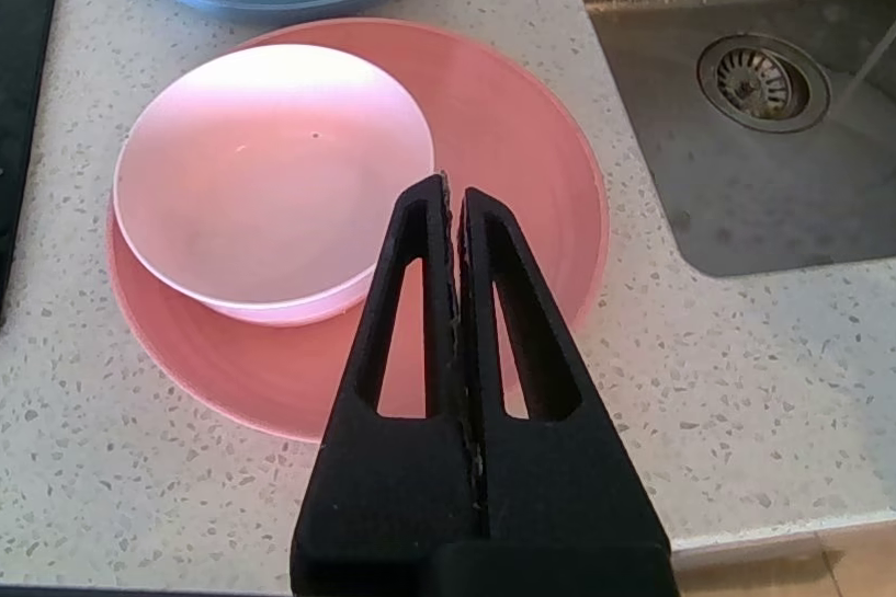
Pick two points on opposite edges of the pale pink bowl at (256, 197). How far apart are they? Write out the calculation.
Real size ≈ 12.1 cm
Endpoints: (200, 301), (336, 50)
Size in the image = √((336 - 200)² + (301 - 50)²) = 285 px
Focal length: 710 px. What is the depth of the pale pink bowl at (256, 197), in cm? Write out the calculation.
Depth = focal length × real size / size in the image = 710 × 12.1 / 285 = 30.1 cm
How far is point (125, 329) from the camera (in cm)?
30.7
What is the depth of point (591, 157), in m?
0.307
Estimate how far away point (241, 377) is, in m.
0.279
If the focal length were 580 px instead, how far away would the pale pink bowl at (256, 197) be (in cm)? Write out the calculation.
Depth = focal length × real size / size in the image = 580 × 12.1 / 285 = 24.6 cm
